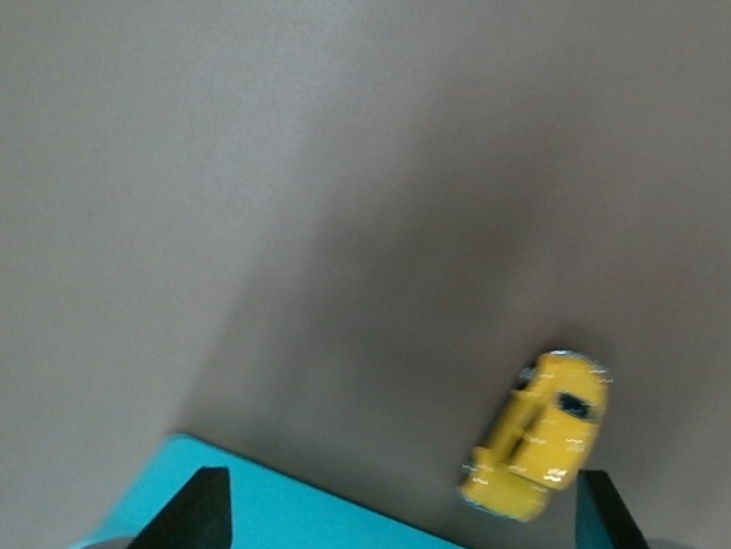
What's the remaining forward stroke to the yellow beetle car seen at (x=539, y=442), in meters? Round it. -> About 0.11 meters, forward only.
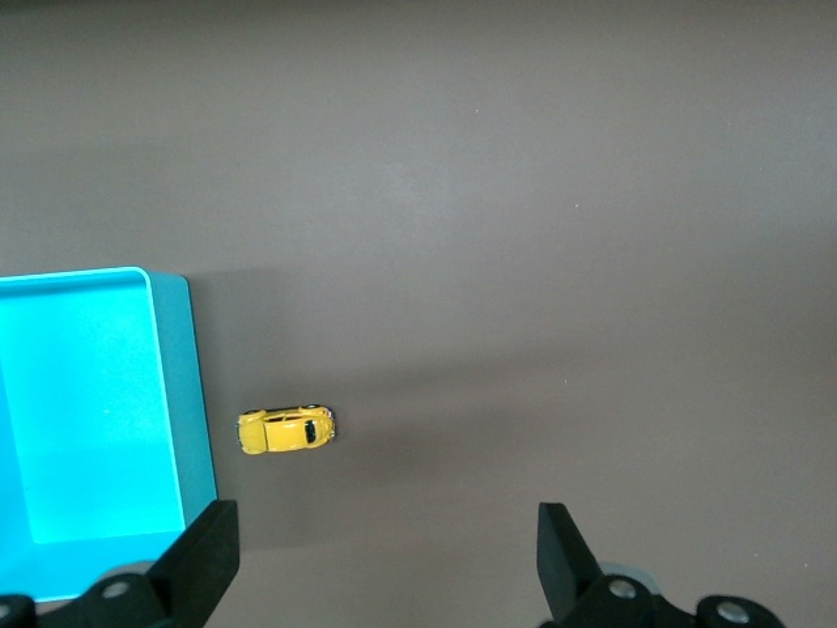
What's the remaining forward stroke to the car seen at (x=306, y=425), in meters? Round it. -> About 0.34 meters, forward only.
